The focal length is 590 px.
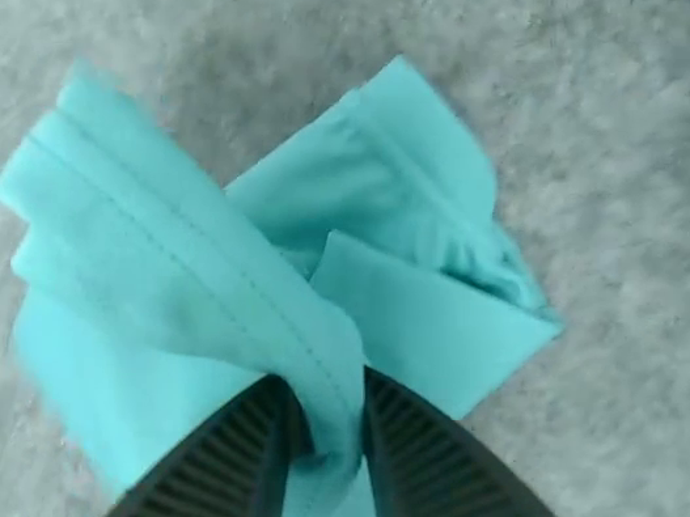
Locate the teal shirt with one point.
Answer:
[211,275]

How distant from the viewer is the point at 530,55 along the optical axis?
221 millimetres

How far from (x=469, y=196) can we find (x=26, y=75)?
0.592 ft

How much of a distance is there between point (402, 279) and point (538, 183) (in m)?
0.069

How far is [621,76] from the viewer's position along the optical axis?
21.8 centimetres

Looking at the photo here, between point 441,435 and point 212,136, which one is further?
point 212,136

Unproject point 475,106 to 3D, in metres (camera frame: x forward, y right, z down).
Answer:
(0.223, 0.049, -0.057)

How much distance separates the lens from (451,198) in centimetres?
19.5

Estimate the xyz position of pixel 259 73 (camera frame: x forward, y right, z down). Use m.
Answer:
(0.232, -0.033, -0.071)

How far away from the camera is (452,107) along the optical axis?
224mm

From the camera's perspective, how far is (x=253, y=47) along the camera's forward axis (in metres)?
0.232

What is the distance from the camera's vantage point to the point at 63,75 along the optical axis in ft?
0.785

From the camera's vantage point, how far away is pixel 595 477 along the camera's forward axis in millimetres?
216

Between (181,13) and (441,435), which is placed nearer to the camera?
(441,435)

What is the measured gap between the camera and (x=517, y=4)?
0.222 meters

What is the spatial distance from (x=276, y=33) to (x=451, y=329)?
0.131 metres

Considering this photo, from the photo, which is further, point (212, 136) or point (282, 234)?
point (212, 136)

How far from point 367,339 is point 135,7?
0.159 meters
